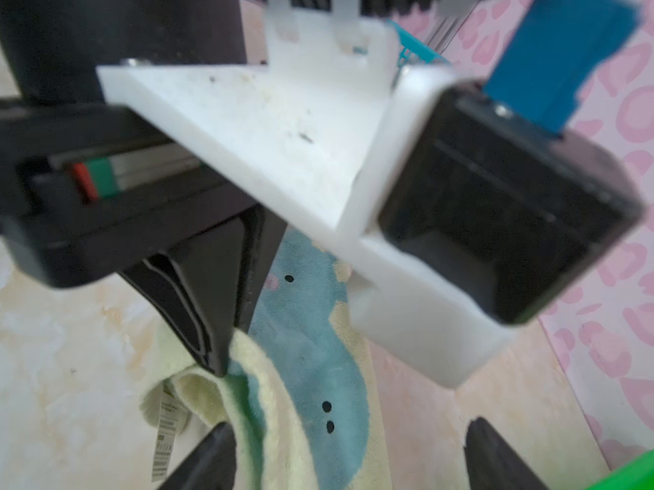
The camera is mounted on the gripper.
In camera coordinates, the surface at (x=53, y=359) has a depth of 22 centimeters.
Measured from the camera, the surface at (x=89, y=51) is 7 centimeters away.
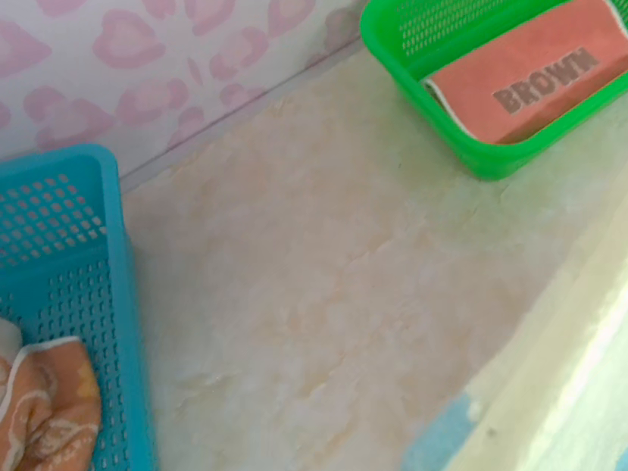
In camera coordinates, the surface at (x=195, y=244) has a depth of 58 centimeters.
Measured from the camera, the surface at (x=29, y=243) is 58 centimeters away.
